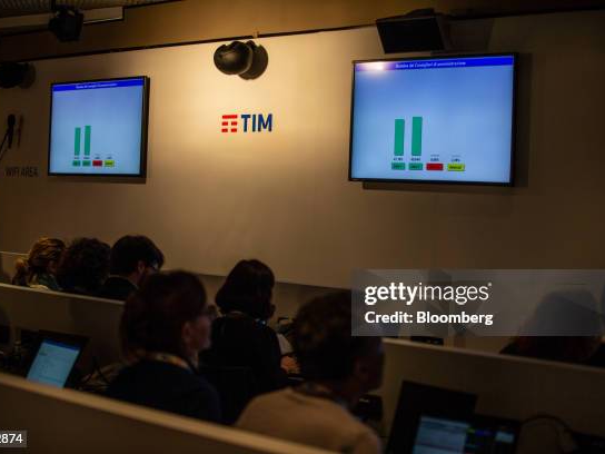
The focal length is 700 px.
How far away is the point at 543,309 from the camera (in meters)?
2.46

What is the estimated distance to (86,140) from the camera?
5.44m

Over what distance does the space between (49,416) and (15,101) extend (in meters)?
5.28

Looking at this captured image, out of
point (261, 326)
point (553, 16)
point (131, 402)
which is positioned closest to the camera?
point (131, 402)

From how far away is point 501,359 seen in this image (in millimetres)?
1971

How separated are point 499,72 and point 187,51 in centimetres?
230

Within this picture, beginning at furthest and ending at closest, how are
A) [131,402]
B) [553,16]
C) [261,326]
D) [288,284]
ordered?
[288,284] > [553,16] > [261,326] > [131,402]

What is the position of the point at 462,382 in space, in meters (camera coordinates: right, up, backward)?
(0.46, -0.45, -2.02)

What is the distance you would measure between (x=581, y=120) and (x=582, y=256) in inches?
28.6

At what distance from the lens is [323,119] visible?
450 cm

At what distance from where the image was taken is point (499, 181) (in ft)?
12.8

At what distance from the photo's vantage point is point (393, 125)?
13.8 ft

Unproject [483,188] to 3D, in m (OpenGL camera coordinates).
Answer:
(1.03, 0.22, -4.01)

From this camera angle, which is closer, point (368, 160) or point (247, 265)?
point (247, 265)

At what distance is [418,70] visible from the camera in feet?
13.5

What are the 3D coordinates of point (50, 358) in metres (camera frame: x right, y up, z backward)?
(-1.03, -0.54, -2.85)

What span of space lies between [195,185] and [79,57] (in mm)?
1606

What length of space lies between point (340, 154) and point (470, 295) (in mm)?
1191

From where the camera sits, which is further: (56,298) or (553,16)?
(553,16)

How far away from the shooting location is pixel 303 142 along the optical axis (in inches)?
180

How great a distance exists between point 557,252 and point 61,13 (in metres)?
3.89

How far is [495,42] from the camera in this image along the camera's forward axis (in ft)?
13.0

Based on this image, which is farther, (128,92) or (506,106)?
(128,92)
